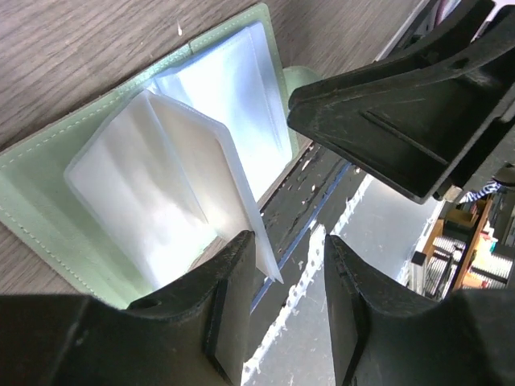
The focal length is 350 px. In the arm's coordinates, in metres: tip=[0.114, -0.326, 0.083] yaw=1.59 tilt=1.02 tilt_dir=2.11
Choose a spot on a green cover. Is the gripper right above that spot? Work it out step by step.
Green cover: at (16, 201)
Going straight down, the gripper lands at: (212, 208)
Error right in the image ≈ -0.070 m
Error up in the image ≈ 0.025 m
Image right, in the arm's axes = (cos(yaw), sin(yaw)) = (cos(1.59), sin(1.59)) = (-0.019, 1.000)
Image up, in the arm's axes = (-sin(yaw), cos(yaw)) = (-1.000, -0.019)
Move = error right × image right + error up × image up = -0.070 × (-0.019, 1.000) + 0.025 × (-1.000, -0.019) = (-0.024, -0.070) m
New position = tip + move = (0.114, -0.326) + (-0.024, -0.070) = (0.090, -0.396) m
Length of the move = √((-0.024)² + (-0.070)²) = 0.074 m
Lined up (within 0.02 m)? 0.074 ≥ 0.02, so no
